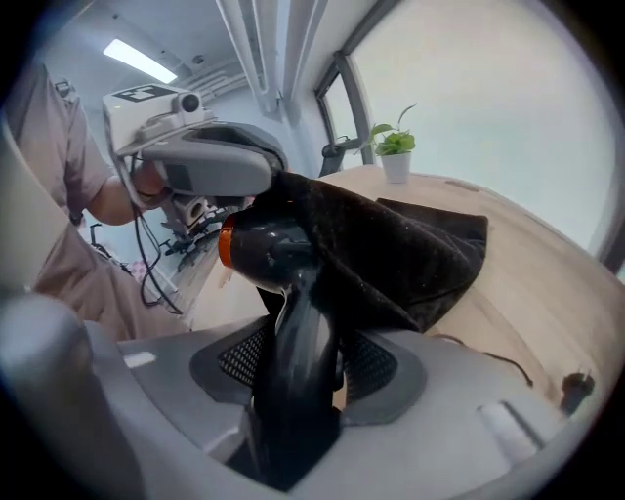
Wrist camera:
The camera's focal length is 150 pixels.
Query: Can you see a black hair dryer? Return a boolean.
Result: true
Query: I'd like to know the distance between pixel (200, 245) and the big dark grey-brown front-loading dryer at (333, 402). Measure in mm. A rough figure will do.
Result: I can't tell, because I don't see any big dark grey-brown front-loading dryer.
